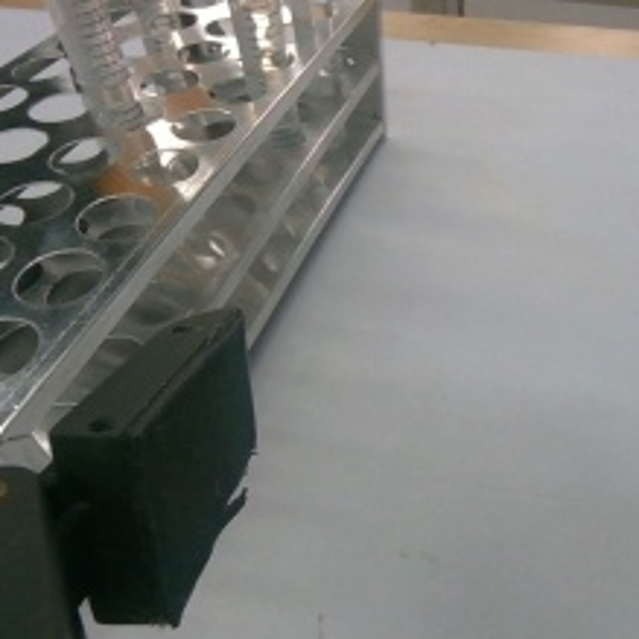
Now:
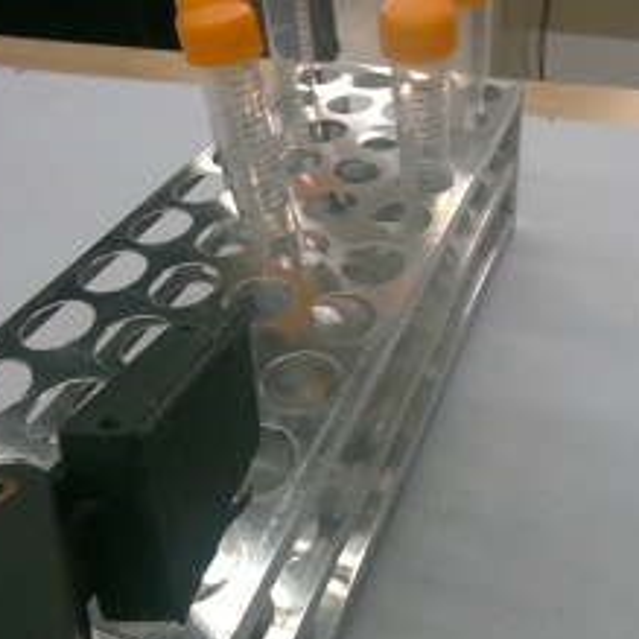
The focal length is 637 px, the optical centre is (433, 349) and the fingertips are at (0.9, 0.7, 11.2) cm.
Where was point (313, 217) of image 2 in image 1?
[150, 90]
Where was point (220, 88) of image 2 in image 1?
out of view
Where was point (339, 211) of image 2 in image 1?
[177, 85]
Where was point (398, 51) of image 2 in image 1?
out of view
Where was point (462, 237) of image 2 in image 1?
[313, 127]
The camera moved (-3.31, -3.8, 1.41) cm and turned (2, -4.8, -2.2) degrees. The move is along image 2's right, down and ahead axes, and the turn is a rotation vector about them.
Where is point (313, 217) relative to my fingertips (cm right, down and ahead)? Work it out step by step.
Match in image 1: (150, 90)
Lens distortion: small
Without the rotation = (150, 90) rotated by (-2, 4.8, 2.2) degrees = (224, 114)
Shift in y = 114 − 217 = -103 px
Pixels from centre = 114 − 349 = -235 px
Depth = (focal length × move down − pixels from centre × move ahead) / shift = (637 × (-3.8) − (-235) × 1.41) / (-103) = (-2420.6 − (-331.35)) / (-103) = -2089.25 / (-103) = 20.3 cm
Right of the camera = (x − centre x) × depth / focal length = (313 − 433) × 20.3 / 637 = -3.8 cm
Down from the camera = (y − centre y) × depth / focal length = (217 − 349) × 20.3 / 637 = -4.2 cm
From the fingertips = (right, down, depth) − fingertips = (-3.8, -4.2, 20.3) − (0.9, 0.7, 11.2) = (-4.7, -4.9, 9.1) cm
Is that point where the fingertips would close? no
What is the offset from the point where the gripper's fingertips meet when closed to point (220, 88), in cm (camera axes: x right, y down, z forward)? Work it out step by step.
Match in image 1: out of view, so can't triangulate
Estimated depth ≈ 17.5 cm
Right of the camera = (x − centre x) × depth / focal length = (220 − 433) × 17.5 / 637 = -5.9 cm
Down from the camera = (y − centre y) × depth / focal length = (88 − 349) × 17.5 / 637 = -7.2 cm
From the fingertips = (right, down, depth) − fingertips = (-5.9, -7.2, 17.5) − (0.9, 0.7, 11.2) = (-6.8, -7.9, 6.3) cm
Is that point where the fingertips would close? no
